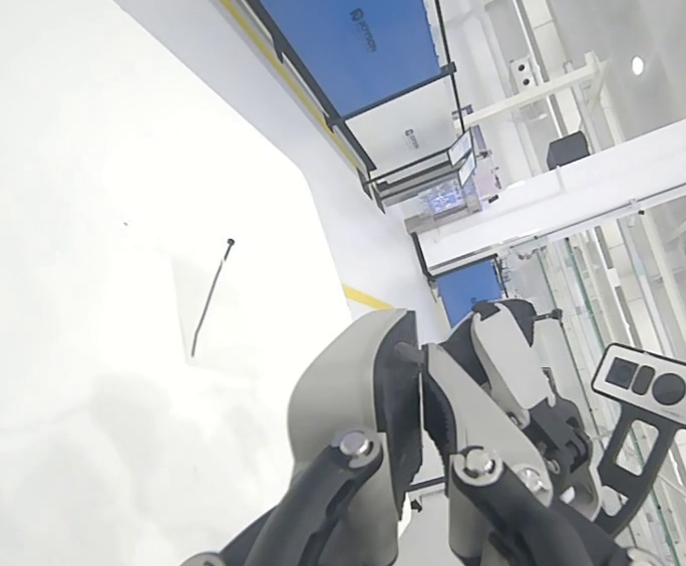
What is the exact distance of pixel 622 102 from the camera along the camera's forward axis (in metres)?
3.669

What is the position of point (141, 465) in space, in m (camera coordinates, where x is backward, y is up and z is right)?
(-0.280, -0.111, -0.116)

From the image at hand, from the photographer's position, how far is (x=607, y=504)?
22.2 centimetres

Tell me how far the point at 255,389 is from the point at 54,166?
0.688ft

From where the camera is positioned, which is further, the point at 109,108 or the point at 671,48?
the point at 671,48

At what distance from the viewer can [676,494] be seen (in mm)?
3614

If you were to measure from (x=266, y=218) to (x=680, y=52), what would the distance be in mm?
4104

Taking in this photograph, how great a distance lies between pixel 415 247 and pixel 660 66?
8.104 feet

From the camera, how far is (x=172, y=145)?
1.424 feet

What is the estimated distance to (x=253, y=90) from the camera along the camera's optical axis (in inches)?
71.47

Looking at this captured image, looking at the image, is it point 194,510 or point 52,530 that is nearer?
point 52,530

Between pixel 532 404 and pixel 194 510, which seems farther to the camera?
pixel 194 510

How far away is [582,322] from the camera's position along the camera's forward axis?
3.936 meters

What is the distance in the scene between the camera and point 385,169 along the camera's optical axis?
276.0cm

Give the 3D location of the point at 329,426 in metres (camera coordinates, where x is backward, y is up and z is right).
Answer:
(-0.100, -0.033, -0.002)

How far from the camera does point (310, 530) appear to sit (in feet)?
0.245

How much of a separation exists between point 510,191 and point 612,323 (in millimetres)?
1887

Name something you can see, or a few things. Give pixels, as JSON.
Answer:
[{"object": "black bracket", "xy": [621, 467]}]
